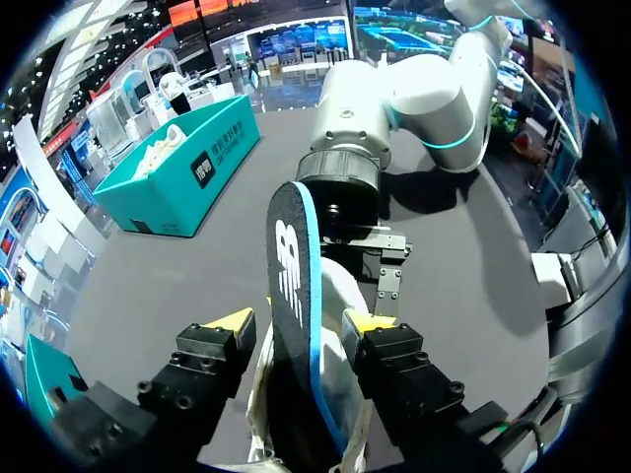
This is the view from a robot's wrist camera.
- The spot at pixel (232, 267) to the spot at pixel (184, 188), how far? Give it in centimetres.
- Straight line: 15.9 cm.
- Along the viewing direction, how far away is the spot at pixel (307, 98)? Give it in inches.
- Its depth is about 134.8 in.
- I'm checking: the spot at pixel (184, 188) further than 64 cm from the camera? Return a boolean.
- false
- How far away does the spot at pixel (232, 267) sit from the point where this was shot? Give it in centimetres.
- Somewhere near 28.4 cm.
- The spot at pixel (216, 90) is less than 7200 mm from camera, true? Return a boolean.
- true
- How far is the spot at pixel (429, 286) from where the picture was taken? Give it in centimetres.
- Depth: 22.5 cm.
